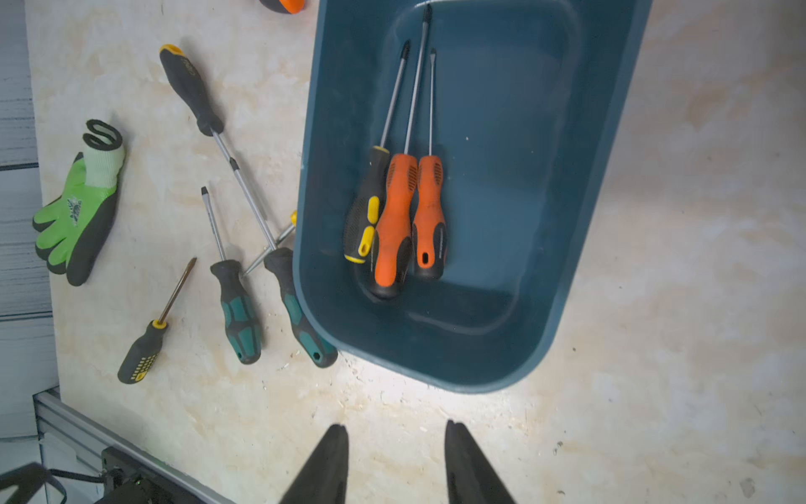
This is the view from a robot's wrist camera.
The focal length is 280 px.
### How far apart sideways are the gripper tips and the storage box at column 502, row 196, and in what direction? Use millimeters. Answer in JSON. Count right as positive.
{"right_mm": 73}

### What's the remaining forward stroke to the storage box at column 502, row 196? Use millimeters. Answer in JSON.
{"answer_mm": 139}

